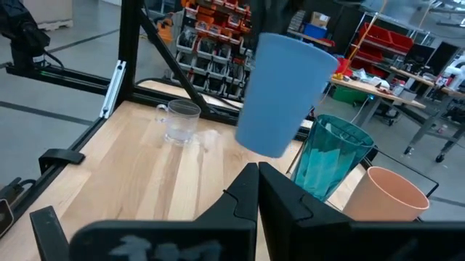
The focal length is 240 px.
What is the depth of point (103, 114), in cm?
54.3
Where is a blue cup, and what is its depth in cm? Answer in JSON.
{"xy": [283, 95], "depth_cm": 21.1}
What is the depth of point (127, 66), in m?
0.585
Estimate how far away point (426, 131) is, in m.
3.050
